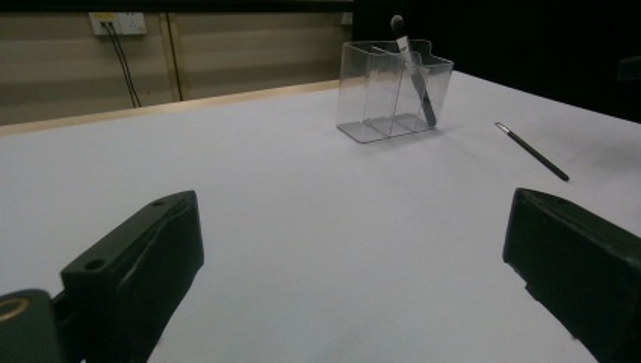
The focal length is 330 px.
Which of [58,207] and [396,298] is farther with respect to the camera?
[58,207]

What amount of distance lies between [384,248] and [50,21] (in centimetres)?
138.9

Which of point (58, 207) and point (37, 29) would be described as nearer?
point (58, 207)

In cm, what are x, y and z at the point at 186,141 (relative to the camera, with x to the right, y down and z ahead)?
(-14.7, -4.4, 35.8)

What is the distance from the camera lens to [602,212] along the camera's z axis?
11.64 inches

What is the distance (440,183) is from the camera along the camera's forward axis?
0.319m

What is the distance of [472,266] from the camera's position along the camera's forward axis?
0.749ft

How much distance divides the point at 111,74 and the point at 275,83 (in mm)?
736

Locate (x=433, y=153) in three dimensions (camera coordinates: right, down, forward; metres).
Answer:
(0.127, -0.032, 0.371)

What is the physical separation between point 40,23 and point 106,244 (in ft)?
4.708

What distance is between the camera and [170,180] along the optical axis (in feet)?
0.962

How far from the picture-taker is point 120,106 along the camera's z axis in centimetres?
132.0

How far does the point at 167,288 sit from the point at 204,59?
5.147 feet

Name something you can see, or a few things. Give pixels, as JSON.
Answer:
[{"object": "clear plastic holder", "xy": [393, 88]}]

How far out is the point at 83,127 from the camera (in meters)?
0.369

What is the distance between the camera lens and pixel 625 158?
1.296ft

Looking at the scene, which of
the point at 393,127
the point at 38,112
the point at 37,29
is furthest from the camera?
the point at 38,112

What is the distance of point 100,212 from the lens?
0.824 ft
